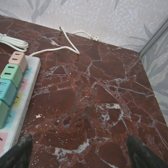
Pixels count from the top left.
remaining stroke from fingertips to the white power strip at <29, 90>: 15 cm.
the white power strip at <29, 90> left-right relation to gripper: Left.
